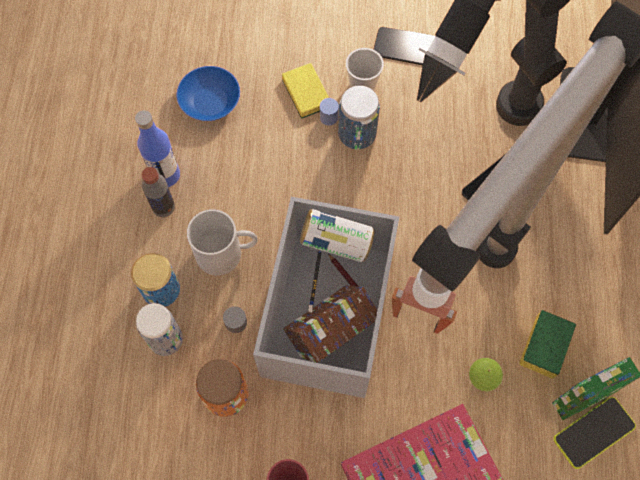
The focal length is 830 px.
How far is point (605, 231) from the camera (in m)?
1.571
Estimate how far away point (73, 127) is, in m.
1.758
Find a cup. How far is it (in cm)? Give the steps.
Pixel: (364, 68)
Edges: (346, 66), (381, 70)
Size in pixels = √((381 - 346)² + (70 - 66)²) = 35 px
True size ≈ 7.4 cm
Depth = focal length × true size / size in pixels = 830 × 7.4 / 35 = 175.5 cm
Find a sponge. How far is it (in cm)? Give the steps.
Pixel: (305, 89)
Edges: (291, 97), (320, 82)
Size in pixels = √((320 - 291)² + (97 - 82)²) = 33 px
True size ≈ 7.1 cm
Depth = focal length × true size / size in pixels = 830 × 7.1 / 33 = 178.6 cm
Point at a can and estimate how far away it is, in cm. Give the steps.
Pixel: (337, 235)
Edges: (303, 225), (370, 245)
Size in pixels = √((370 - 303)² + (245 - 225)²) = 70 px
True size ≈ 12.4 cm
Depth = focal length × true size / size in pixels = 830 × 12.4 / 70 = 147.0 cm
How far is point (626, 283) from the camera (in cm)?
162.6
